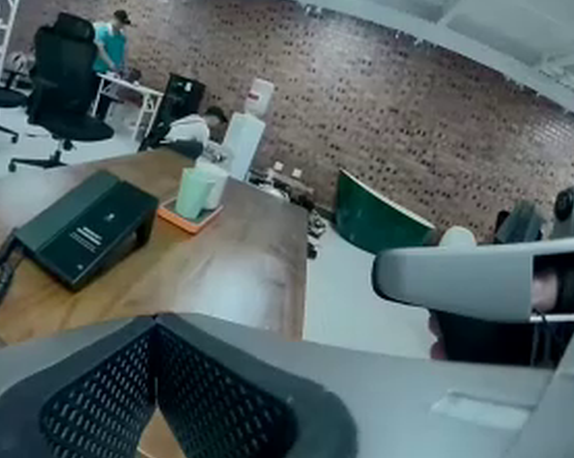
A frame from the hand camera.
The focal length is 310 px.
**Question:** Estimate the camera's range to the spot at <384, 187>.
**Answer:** 3.83 meters

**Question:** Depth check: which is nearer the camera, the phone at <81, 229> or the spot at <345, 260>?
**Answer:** the phone at <81, 229>

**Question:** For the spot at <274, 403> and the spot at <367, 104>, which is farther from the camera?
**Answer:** the spot at <367, 104>

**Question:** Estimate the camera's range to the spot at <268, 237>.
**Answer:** 0.78 meters

